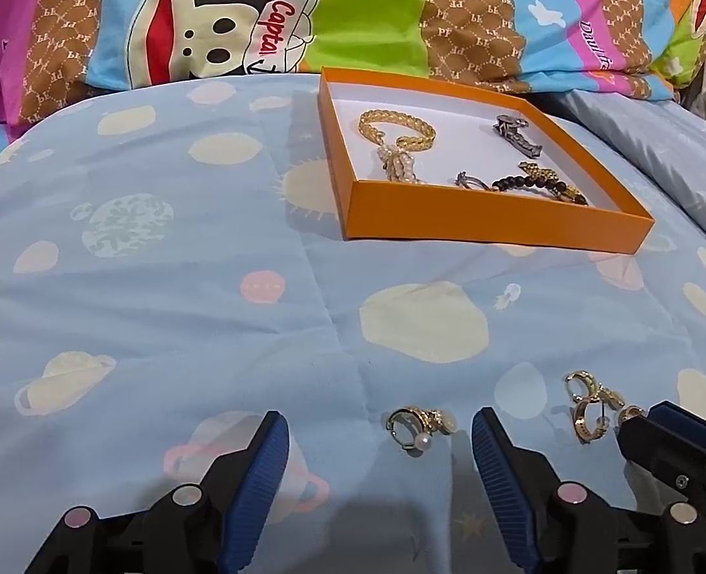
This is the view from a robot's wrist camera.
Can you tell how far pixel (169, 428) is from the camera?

117 mm.

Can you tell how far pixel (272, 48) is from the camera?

394 mm.

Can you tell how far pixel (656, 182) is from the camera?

349 mm.

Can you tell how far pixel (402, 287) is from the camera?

175 mm.

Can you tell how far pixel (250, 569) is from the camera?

90 mm.

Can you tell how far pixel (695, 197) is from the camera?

298 mm.

